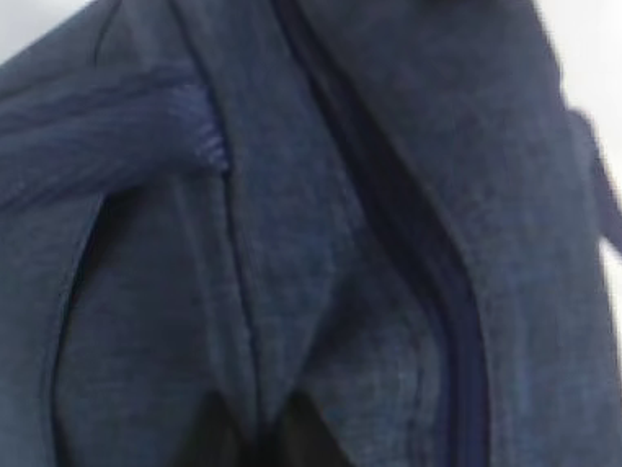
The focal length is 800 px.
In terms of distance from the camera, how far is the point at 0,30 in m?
0.40

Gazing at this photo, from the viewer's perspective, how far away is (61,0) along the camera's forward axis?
0.41 meters

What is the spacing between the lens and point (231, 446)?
98mm

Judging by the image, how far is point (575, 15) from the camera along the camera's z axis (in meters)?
0.49

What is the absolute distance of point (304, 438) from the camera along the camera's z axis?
10.1 centimetres
